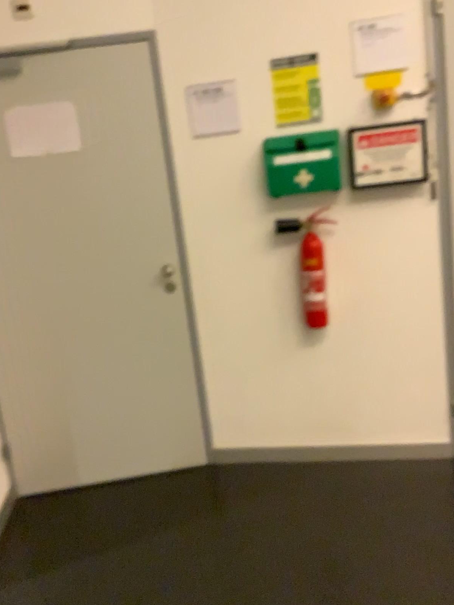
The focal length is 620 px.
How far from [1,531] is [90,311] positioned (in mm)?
1035

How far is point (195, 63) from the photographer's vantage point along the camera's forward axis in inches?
102

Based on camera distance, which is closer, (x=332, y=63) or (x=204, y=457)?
(x=332, y=63)

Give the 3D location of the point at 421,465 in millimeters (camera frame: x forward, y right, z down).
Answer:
(2894, 890, 748)

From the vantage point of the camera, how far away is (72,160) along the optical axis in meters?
2.67

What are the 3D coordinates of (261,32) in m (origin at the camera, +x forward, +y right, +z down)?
(2.53, 0.14, -1.12)

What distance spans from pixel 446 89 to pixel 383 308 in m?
0.96

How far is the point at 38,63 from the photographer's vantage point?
8.38 feet

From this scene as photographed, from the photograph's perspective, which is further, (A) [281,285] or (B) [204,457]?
(B) [204,457]

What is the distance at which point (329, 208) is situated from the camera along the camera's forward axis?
270 centimetres

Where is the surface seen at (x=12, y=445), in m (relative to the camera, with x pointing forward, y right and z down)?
(2.96, -1.01, 0.68)

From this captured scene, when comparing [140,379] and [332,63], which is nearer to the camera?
[332,63]

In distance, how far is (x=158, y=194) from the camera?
9.04 ft

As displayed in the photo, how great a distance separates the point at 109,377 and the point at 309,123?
4.83 ft

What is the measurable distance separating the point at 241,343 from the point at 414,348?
2.59 ft

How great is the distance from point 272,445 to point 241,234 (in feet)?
3.46

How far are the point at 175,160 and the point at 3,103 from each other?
76 centimetres

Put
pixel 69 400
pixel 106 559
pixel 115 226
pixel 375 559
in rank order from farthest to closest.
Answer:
1. pixel 69 400
2. pixel 115 226
3. pixel 106 559
4. pixel 375 559

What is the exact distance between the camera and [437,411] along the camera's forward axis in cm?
290

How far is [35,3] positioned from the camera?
250cm

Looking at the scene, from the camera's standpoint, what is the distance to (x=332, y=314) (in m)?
2.83

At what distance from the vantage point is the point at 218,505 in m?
2.78

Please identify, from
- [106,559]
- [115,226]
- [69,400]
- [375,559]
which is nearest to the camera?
[375,559]
